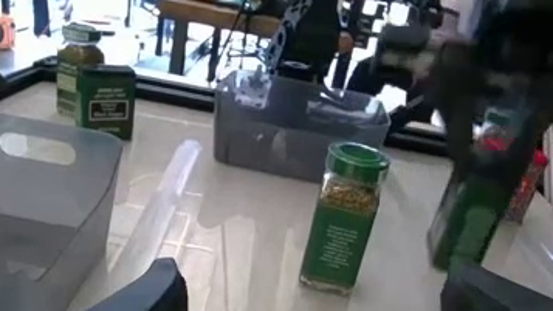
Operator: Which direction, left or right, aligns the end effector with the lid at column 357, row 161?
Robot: Right
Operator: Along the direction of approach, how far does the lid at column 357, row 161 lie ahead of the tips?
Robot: ~268 millimeters
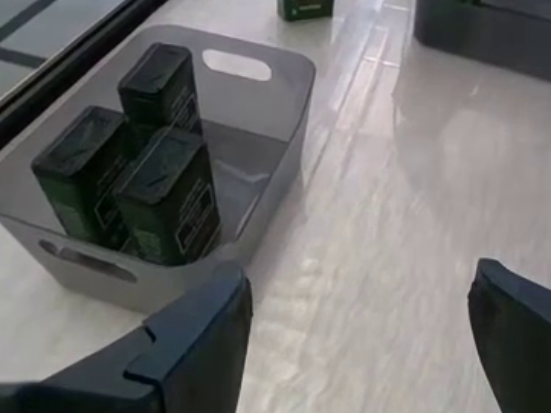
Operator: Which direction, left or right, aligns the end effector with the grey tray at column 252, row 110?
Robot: Left
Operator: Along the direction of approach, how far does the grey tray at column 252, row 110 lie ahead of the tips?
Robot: ~300 millimeters
